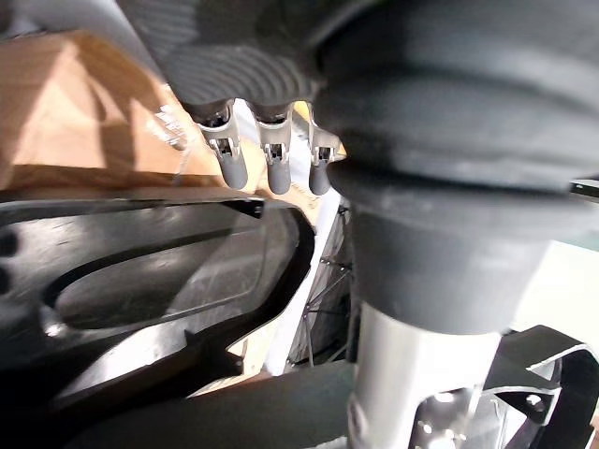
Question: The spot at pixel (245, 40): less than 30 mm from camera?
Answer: no

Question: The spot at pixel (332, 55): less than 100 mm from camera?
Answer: yes

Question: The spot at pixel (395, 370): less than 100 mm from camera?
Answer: yes

